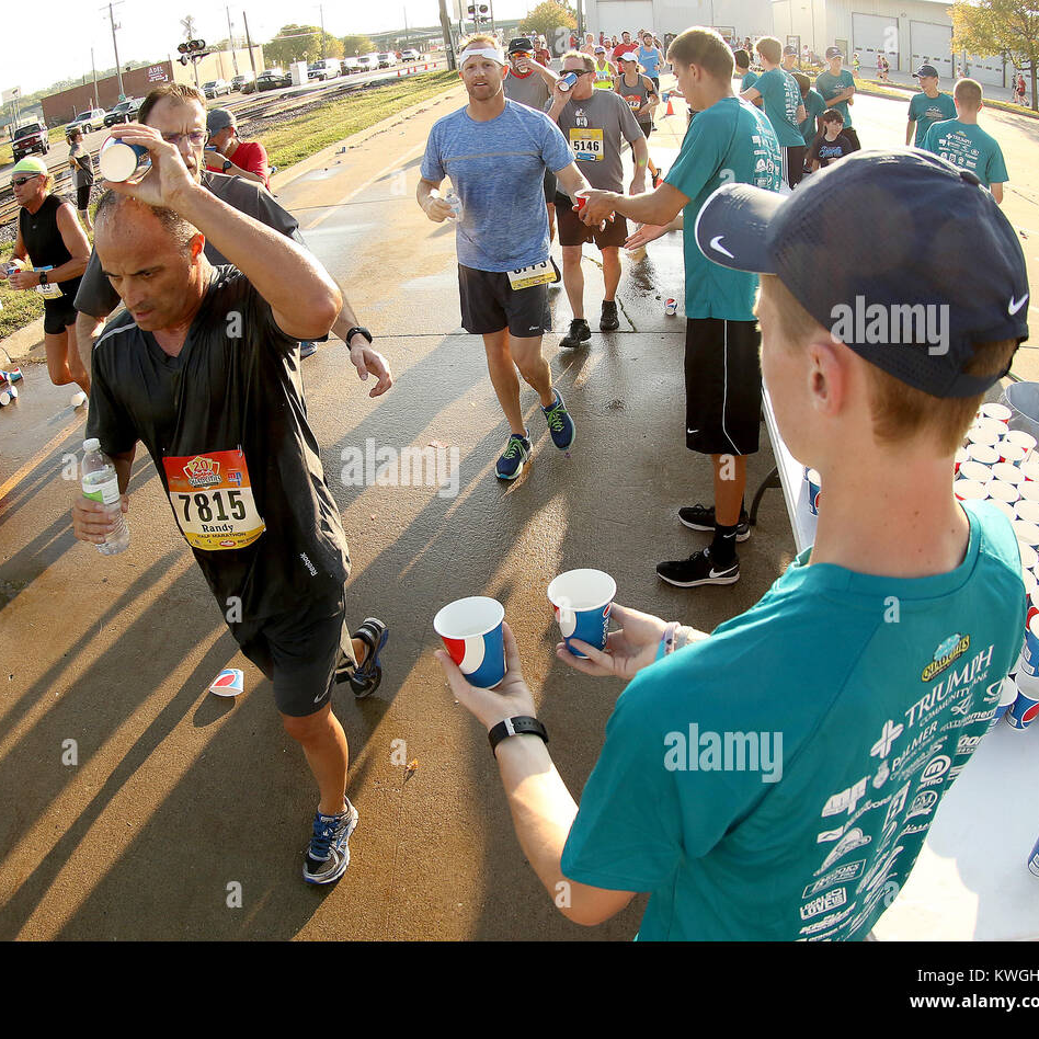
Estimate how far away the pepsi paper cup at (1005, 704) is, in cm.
233.0
